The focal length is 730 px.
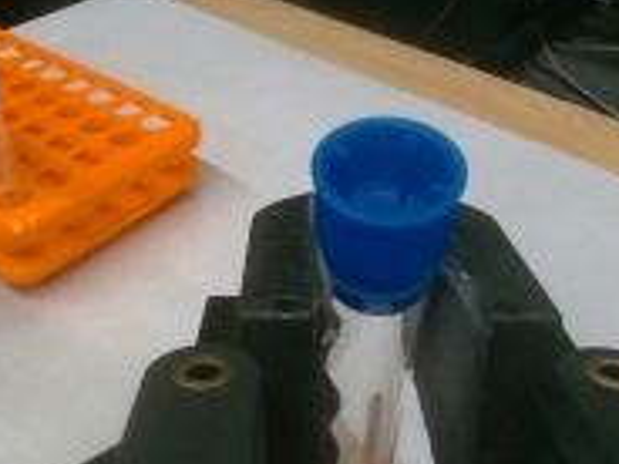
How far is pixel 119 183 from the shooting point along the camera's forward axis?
1.152 feet

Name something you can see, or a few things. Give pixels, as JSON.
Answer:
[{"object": "blue-capped clear tube", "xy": [378, 324]}]

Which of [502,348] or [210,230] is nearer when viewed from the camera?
[502,348]

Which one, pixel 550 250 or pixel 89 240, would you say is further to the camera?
pixel 550 250

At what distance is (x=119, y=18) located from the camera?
0.60 metres

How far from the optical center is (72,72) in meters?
0.43

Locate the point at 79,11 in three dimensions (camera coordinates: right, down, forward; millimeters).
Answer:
(-196, -187, 612)

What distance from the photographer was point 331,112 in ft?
1.59

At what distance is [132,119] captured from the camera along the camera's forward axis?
0.39 m

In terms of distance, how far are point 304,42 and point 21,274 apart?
13.86 inches

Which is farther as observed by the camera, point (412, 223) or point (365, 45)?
point (365, 45)

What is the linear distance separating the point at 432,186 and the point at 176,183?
333 millimetres

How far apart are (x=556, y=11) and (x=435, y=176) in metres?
2.08

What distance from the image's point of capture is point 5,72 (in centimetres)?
43.1

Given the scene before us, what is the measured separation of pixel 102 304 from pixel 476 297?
0.29m

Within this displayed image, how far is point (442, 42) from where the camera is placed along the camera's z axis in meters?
1.65

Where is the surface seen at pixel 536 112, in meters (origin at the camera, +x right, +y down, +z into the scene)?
(0.162, -0.086, 0.525)

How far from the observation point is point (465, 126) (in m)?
0.47
